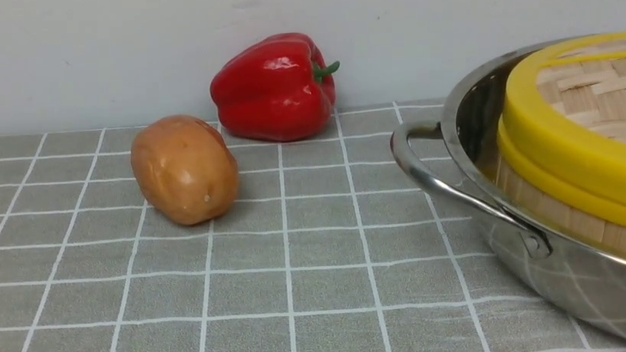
**Grasp planning: width of the red pepper (cm)?**
9.0 centimeters.

**What is the distance between the camera and the red pepper (cm)?**
49.1 centimeters.

**please estimate depth for the lid
(in cm)**
30.5 centimeters.

